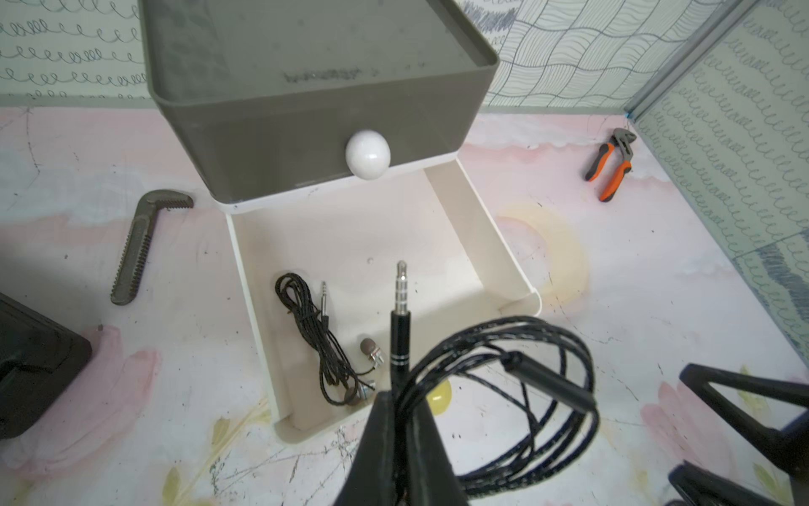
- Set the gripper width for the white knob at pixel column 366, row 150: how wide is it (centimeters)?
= 2.7
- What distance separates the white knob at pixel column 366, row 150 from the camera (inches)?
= 6.7
